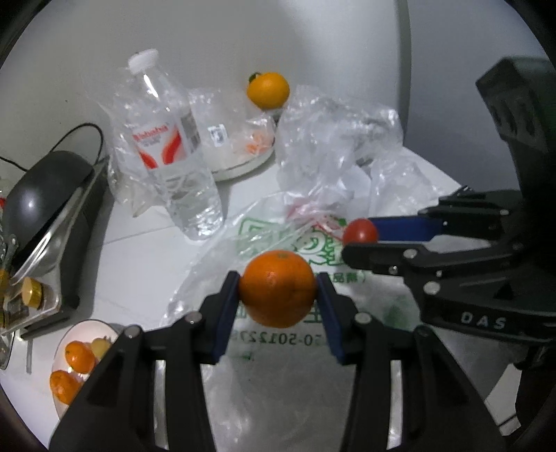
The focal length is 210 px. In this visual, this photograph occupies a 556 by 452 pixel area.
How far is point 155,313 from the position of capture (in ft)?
0.625

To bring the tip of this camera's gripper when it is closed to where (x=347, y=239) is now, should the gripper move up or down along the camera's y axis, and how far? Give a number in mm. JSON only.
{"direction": "up", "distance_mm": 25}

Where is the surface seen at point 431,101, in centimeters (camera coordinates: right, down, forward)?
(38.3, -30.4, 35.1)

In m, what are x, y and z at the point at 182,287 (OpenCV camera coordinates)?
(-0.073, 0.049, 0.150)

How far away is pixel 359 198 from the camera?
0.655 ft

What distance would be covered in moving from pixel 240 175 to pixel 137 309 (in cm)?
24.3

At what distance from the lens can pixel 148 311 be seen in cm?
19.3

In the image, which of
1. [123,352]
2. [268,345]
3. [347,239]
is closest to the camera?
[123,352]

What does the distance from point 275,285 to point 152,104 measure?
185mm

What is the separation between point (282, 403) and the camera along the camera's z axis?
122mm

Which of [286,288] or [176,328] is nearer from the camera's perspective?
[176,328]

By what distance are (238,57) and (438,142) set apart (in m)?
0.550

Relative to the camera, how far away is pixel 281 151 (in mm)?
221

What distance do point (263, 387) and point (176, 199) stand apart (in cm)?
20.3

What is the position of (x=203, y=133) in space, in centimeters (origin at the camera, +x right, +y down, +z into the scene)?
(-11.1, -13.9, 29.1)

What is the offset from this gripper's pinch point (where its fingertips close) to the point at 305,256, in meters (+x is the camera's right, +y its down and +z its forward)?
(0.031, -0.001, 0.092)

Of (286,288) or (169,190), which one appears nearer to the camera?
(286,288)

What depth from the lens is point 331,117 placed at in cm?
19.2

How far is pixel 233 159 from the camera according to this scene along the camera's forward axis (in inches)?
12.13

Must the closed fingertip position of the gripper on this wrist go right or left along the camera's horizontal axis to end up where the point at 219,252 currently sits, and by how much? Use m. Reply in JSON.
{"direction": "left", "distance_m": 0.052}

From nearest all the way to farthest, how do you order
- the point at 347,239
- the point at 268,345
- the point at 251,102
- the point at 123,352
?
1. the point at 123,352
2. the point at 347,239
3. the point at 268,345
4. the point at 251,102

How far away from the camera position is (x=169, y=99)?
0.153 metres

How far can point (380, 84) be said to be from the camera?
1.880 ft

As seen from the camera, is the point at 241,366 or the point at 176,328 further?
the point at 241,366

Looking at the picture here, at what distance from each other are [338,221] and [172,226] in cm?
22.8

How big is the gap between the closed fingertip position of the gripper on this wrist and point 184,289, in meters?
0.074

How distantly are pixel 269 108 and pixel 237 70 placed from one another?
0.151 meters
